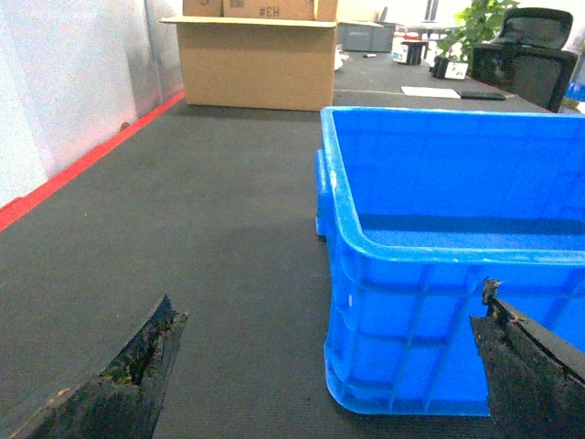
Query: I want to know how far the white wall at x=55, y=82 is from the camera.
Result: About 73.0 cm from the camera.
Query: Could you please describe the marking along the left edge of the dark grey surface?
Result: A long red stripe
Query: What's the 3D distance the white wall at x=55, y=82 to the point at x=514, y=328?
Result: approx 89.2 cm
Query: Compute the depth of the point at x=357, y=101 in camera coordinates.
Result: The camera is 134.5 cm from the point at x=357, y=101.
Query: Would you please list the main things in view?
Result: A blue plastic bin, a dark grey surface, cardboard boxes, a green plant, a black chair and two dark gripper fingers are in view.
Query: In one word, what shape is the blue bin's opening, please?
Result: Rectangular
